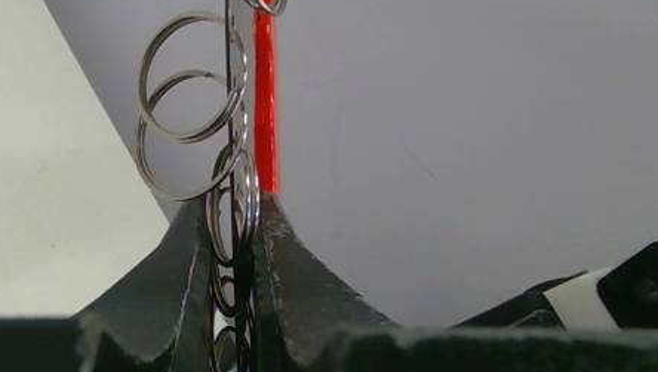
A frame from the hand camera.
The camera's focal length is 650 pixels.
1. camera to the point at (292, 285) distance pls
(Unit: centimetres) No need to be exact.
Approximately 9 centimetres.
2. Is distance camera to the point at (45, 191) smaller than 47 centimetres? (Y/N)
N
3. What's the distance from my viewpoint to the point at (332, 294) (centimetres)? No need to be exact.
Estimated at 9 centimetres.
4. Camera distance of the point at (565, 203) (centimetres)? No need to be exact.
The depth is 76 centimetres.
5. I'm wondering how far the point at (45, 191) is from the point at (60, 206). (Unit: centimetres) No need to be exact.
approx 2 centimetres
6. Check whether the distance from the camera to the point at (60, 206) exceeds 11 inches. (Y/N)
Y
